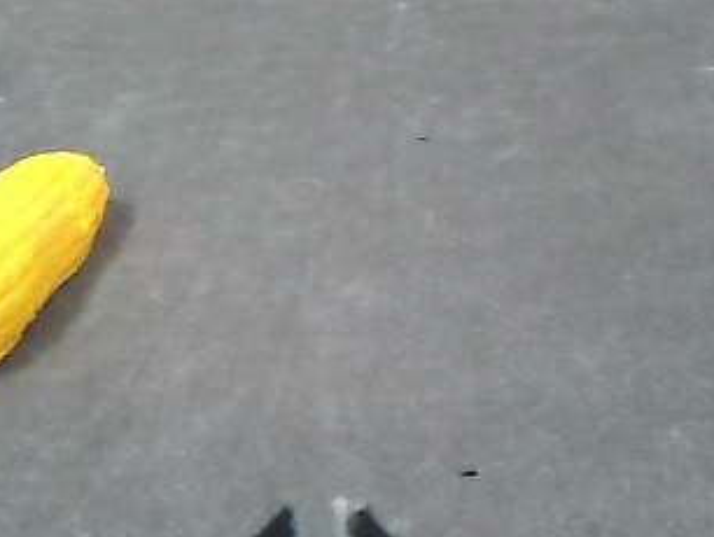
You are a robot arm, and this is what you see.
How far away does the surface at (17, 339) sit from the point where this was shot? Roughly is fine. Say it as you would aloud.
thirty-six centimetres
Relative to the camera, is the surface at (386, 122) farther off than the surface at (152, 430)?
yes
Judge whether the surface at (250, 533) lies more than 20 centimetres away from the camera.
yes
depth of the surface at (568, 234)
Roughly is fine. Say it as you would aloud.
forty-three centimetres
Need to know the nearer one: the surface at (491, 519) or the surface at (446, 402).
the surface at (491, 519)
how far between the surface at (250, 533) and the surface at (446, 402)
Roughly is fine. Say it as you would aloud.
eight centimetres
